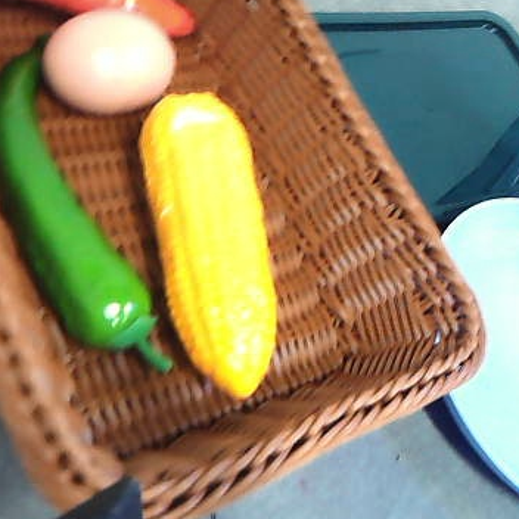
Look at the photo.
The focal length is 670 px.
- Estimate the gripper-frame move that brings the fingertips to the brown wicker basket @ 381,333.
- right 20 millimeters, down 43 millimeters and forward 197 millimeters
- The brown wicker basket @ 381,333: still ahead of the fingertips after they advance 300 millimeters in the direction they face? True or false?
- false
